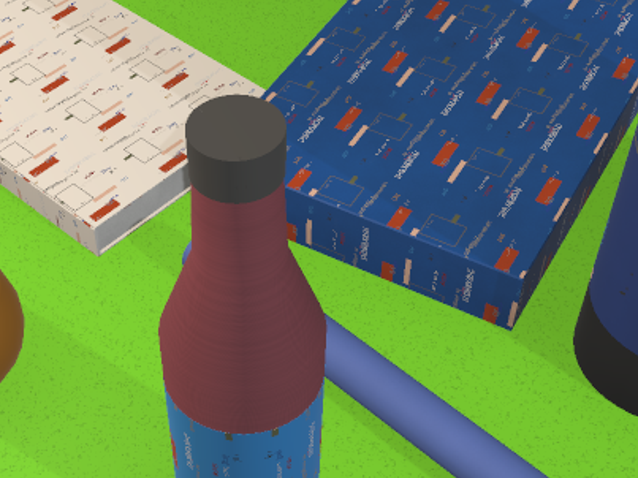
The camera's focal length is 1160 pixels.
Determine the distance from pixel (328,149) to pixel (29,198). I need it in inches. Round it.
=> Roughly 7 in in a straight line.
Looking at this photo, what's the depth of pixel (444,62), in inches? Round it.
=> The camera is 27 in from pixel (444,62).
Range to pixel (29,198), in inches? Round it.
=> 25 in.
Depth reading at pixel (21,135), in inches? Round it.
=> 26 in or so.
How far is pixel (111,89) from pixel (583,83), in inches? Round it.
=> Straight line: 11 in.
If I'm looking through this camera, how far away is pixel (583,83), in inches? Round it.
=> Depth: 26 in.
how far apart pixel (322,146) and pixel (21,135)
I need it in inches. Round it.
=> Close to 7 in.
